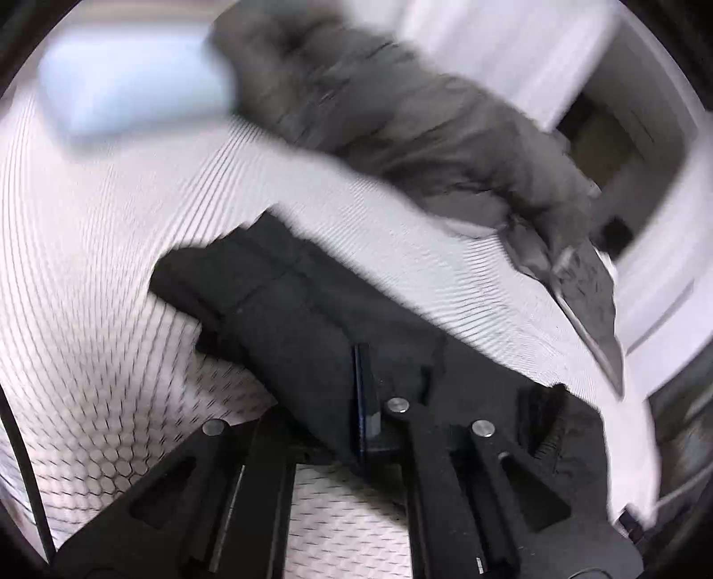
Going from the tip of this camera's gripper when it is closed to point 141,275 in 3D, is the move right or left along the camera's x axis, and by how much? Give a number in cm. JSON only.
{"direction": "left", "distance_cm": 17.0}

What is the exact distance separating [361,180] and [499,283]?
13.42 inches

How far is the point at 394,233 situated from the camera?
0.41m

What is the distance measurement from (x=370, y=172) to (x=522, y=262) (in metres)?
0.45

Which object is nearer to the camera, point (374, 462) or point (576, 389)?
point (374, 462)

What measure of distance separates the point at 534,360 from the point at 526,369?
4.5 cm

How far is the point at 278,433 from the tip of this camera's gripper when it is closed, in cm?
6.6

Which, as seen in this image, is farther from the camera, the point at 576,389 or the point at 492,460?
the point at 576,389

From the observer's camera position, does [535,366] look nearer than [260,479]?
No

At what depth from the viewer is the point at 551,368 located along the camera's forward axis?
0.37 m

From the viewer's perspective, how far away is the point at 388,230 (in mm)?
411

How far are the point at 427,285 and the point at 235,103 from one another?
21.48 inches

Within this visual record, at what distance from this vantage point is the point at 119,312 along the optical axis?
0.14 meters

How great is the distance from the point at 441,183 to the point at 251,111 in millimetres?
438

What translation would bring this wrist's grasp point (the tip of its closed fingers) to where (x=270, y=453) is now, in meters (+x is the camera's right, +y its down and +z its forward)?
(-0.021, 0.007, -0.071)

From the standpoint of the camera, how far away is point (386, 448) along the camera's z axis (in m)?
0.07

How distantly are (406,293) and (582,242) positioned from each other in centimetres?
80.0

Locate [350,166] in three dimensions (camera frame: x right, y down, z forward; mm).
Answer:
(-4, -256, 523)

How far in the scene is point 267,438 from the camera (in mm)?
65

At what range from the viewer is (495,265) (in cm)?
54.6

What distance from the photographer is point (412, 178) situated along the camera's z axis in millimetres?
508

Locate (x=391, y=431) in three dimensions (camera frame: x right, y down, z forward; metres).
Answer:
(0.012, 0.043, 0.075)

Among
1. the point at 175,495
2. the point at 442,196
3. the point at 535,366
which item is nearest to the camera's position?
the point at 175,495

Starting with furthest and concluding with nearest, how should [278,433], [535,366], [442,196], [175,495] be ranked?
1. [442,196]
2. [535,366]
3. [278,433]
4. [175,495]

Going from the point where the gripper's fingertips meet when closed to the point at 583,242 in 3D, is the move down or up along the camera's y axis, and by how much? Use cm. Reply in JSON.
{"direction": "up", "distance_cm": 19.8}

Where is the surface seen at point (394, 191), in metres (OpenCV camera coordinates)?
(0.089, -0.210, 0.544)

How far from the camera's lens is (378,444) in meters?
0.07
